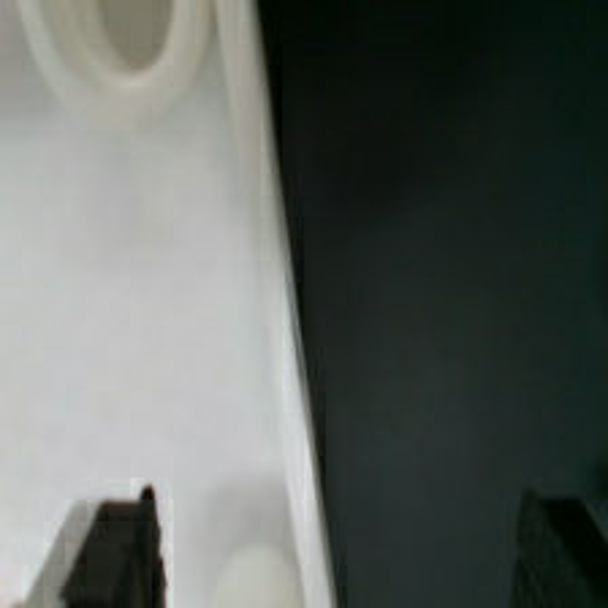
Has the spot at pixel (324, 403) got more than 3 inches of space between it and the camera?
yes
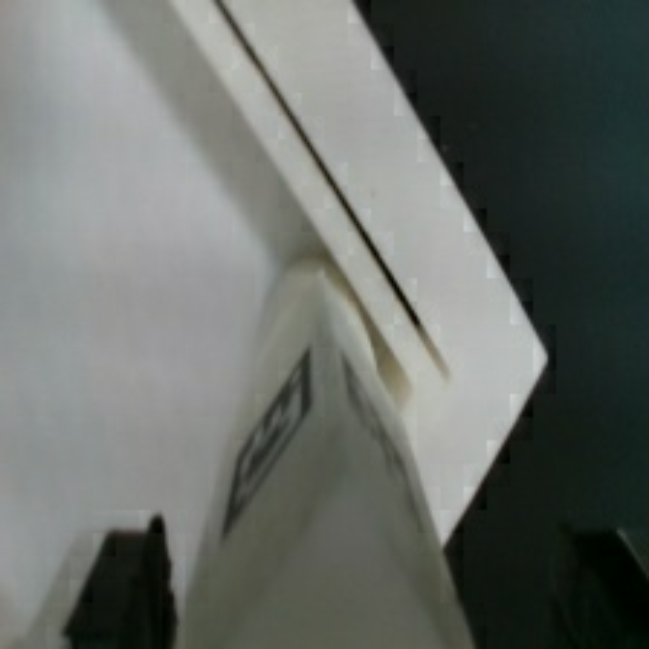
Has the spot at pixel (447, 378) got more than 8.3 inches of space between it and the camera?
no
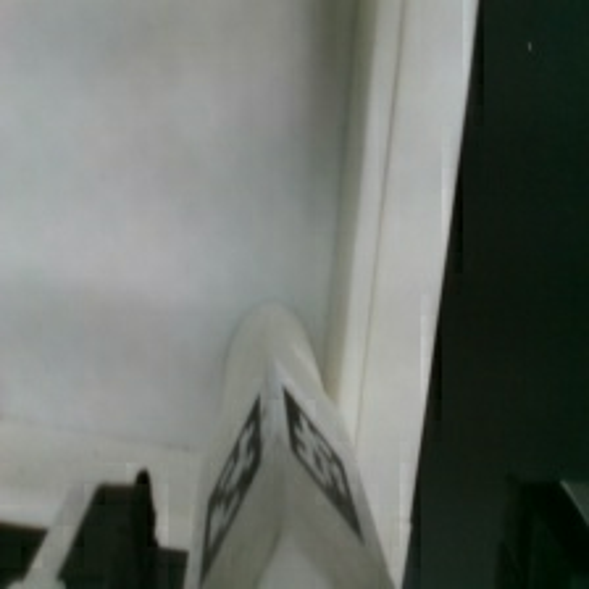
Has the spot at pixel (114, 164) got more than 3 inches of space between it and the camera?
yes
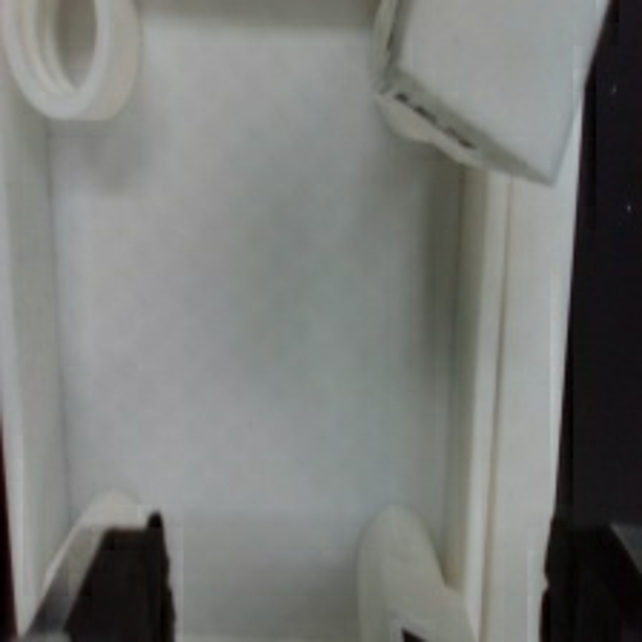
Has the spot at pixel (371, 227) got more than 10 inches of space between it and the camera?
no
